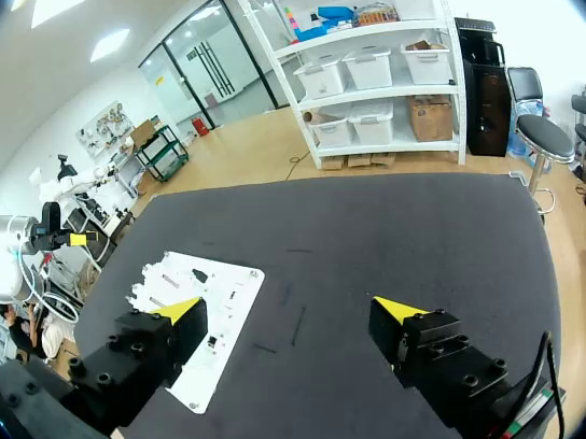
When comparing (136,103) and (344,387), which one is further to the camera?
(136,103)

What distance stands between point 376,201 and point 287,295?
21.3 centimetres

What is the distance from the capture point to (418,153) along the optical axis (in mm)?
1366

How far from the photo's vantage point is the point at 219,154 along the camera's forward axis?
8.740ft

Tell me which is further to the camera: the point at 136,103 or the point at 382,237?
the point at 136,103

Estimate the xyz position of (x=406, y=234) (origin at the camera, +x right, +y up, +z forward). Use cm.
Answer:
(16.7, -2.1, 30.6)

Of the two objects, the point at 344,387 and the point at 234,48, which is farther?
the point at 234,48

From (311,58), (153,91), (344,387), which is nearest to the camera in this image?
(344,387)

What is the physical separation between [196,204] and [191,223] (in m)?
0.074

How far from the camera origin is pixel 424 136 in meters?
1.208

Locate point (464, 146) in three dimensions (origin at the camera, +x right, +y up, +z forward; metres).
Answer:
(1.065, 0.460, 1.070)

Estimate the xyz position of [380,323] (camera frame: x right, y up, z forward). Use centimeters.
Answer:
(4.0, -4.8, 9.2)

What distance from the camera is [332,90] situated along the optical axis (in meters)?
1.212

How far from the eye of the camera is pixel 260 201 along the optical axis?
49.9 cm

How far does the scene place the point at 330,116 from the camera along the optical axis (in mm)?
1419

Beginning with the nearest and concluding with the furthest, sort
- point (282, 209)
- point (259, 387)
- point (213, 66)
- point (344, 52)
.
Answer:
point (259, 387) < point (282, 209) < point (344, 52) < point (213, 66)

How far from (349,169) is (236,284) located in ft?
4.519

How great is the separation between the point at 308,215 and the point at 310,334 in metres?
0.212

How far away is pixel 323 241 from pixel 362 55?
1.197 meters

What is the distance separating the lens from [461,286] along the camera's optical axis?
220 millimetres

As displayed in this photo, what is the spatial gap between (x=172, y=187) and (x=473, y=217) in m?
3.021

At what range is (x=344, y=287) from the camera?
29.2 cm

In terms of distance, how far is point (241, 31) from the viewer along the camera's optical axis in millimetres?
2234
